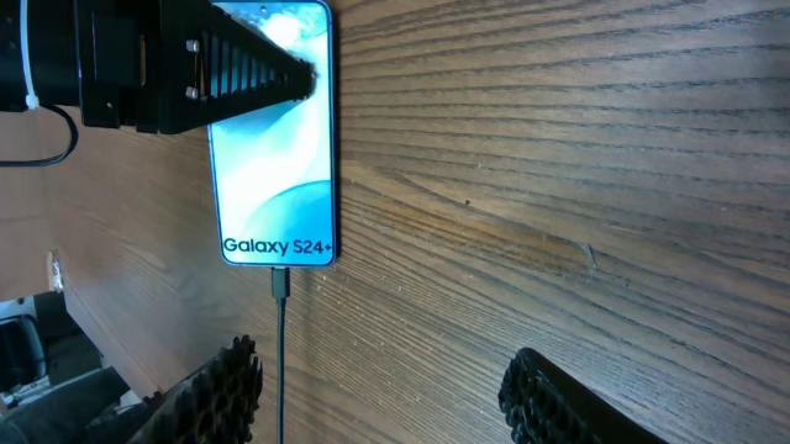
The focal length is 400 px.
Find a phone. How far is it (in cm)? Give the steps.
Position in the image: (273, 143)
Endpoints: (209, 135), (333, 133)
Apparent size = √((333 - 209)² + (135 - 133)²) = 124 px
Actual size ≈ 7.9 cm
Depth = focal length · actual size / apparent size = 400 · 7.9 / 124 = 25.5 cm
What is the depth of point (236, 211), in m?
0.26
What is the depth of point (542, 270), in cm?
18.5
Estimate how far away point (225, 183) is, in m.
0.25
